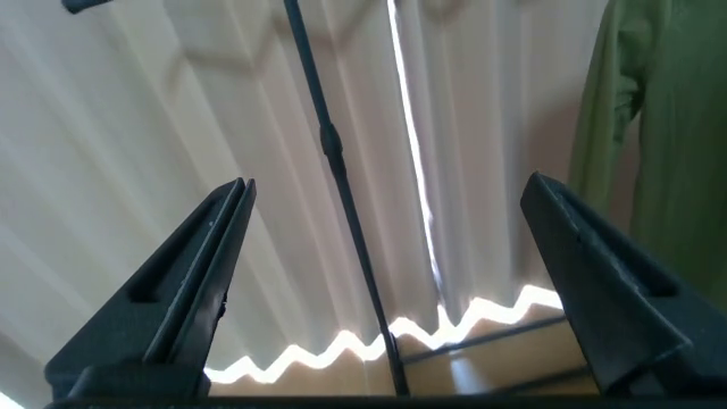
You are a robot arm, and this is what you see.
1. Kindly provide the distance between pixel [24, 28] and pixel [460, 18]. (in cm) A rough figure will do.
It's about 76 cm.
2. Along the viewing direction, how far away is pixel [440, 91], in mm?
About 778 mm.
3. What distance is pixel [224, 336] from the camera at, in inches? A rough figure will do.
The camera is 44 in from pixel [224, 336].
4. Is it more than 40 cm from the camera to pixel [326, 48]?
Yes
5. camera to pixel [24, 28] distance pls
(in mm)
Its depth is about 627 mm.
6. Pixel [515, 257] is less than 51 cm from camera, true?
No
